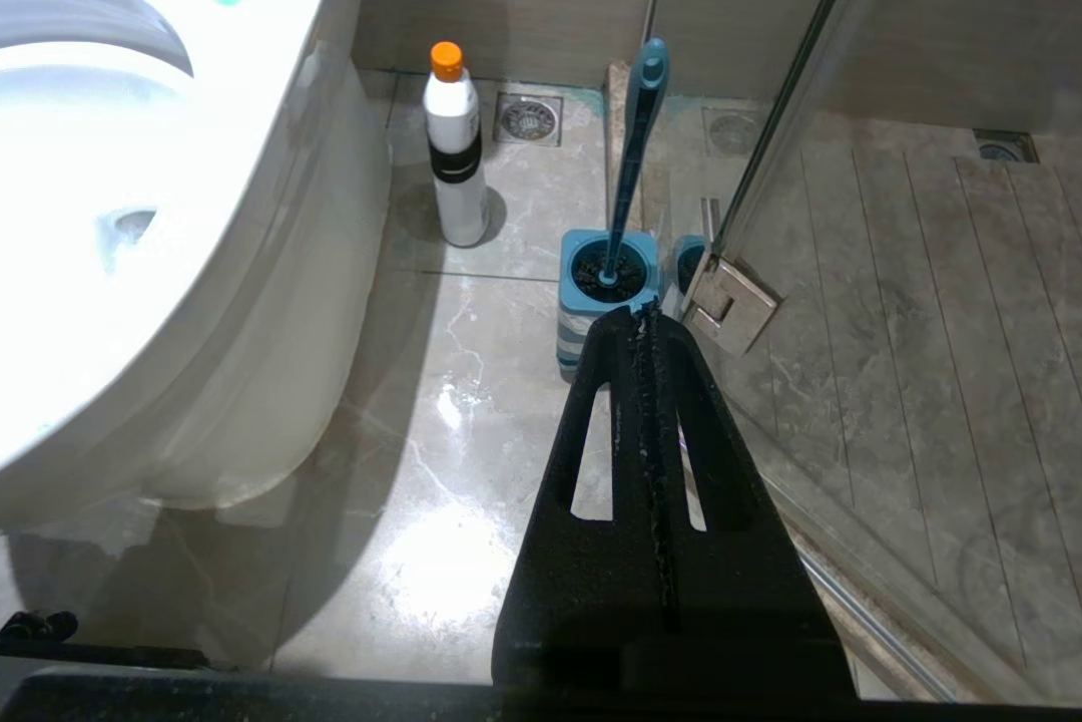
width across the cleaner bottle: 5.6 cm
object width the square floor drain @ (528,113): 9.3 cm
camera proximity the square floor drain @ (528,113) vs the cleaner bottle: the cleaner bottle
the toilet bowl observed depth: 56.9 cm
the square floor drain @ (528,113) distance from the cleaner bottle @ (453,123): 31.3 cm
